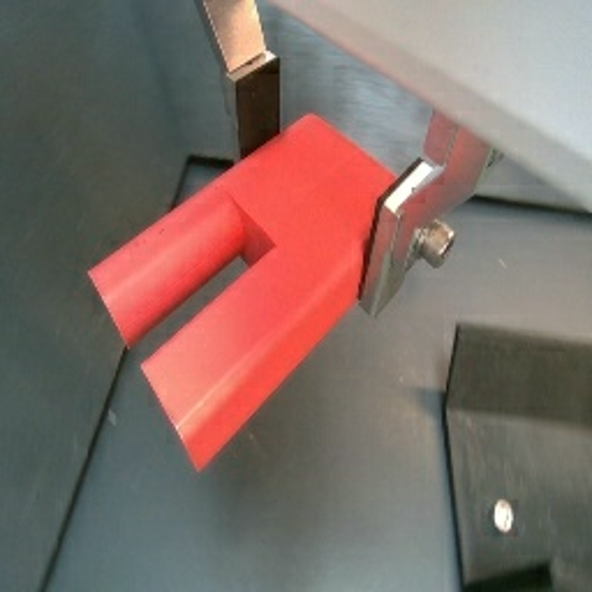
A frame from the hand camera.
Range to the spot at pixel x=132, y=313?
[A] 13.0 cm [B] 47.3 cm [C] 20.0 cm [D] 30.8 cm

A

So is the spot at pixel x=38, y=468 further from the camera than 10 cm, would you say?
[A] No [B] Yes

B

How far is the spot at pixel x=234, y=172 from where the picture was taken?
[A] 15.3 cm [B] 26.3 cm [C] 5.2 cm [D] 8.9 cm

A

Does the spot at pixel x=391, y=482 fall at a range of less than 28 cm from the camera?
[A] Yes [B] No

A

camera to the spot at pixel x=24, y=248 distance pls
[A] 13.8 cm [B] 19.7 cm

B

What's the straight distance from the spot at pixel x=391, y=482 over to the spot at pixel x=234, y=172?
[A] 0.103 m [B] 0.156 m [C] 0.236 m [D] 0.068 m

B

